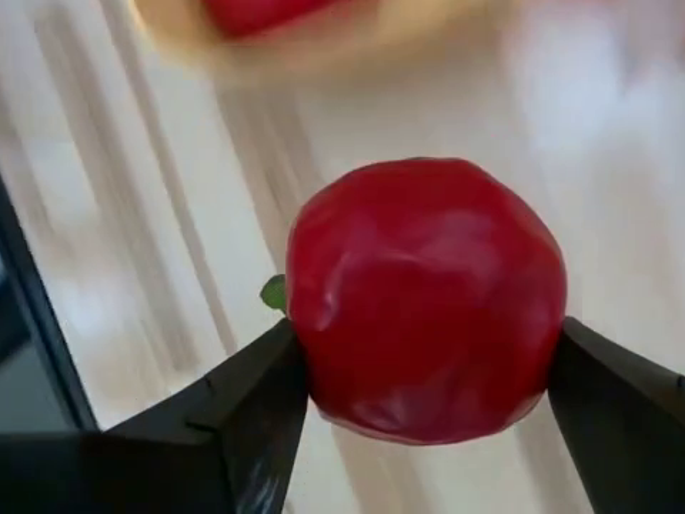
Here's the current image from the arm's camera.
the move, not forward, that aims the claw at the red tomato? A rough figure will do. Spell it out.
left zero centimetres and up two centimetres

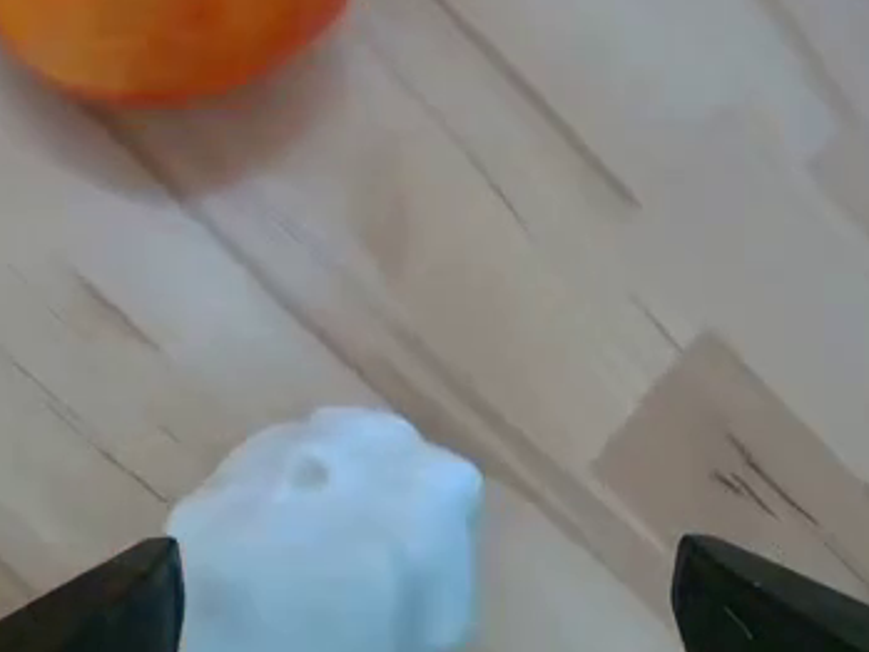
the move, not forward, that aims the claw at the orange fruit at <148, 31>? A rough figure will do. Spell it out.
left four centimetres and up seven centimetres

